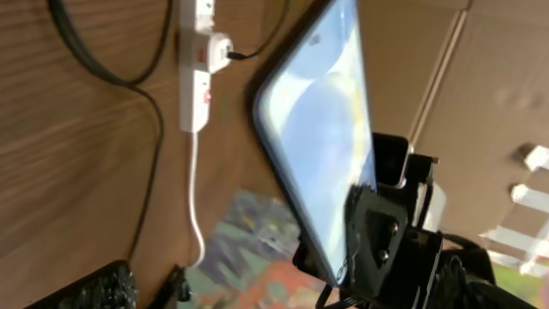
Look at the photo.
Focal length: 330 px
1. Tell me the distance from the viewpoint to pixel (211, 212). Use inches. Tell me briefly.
Relative to the camera, pixel (211, 212) sits at a depth of 31 in.
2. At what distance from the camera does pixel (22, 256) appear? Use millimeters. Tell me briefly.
From the lens, pixel (22, 256) is about 283 mm away.
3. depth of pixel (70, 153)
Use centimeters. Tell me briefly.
Pixel (70, 153) is at a depth of 31 cm.
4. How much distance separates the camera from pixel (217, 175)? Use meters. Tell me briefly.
Relative to the camera, pixel (217, 175) sits at a depth of 0.75 m.
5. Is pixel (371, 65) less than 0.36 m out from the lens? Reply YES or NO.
NO
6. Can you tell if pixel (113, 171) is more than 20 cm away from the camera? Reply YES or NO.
YES
